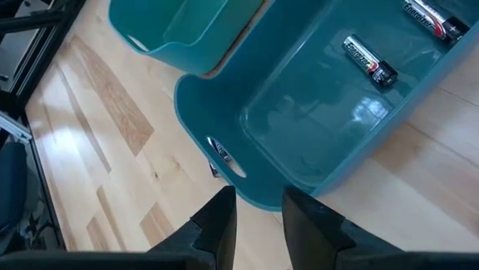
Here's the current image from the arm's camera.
Please estimate how far the black-and-copper battery at (374,66) lies ahead of the gripper tips along its pointing axis. Reply in plain English.
Answer: The approach-axis offset between the TCP and the black-and-copper battery at (374,66) is 11.6 cm.
How should I move, left or right, to get my gripper in line with the black-and-copper battery at (374,66)? Reply in plain English.
Answer: The side of the gripper that the black-and-copper battery at (374,66) is on is the right.
